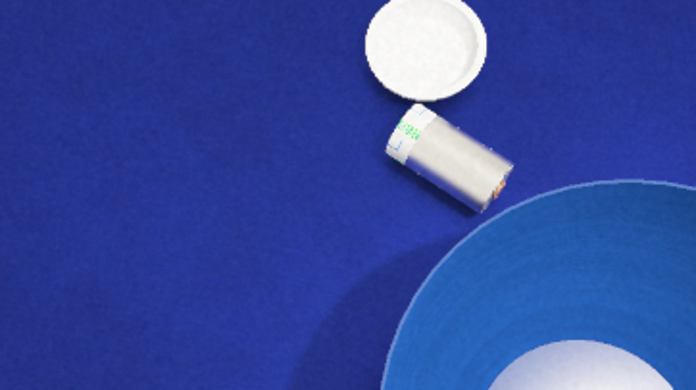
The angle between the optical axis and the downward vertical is 19°.
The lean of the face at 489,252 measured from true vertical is 15°.
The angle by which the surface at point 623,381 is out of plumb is 90°.
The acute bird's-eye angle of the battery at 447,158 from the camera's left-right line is 35°.
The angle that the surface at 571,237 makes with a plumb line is 23°.
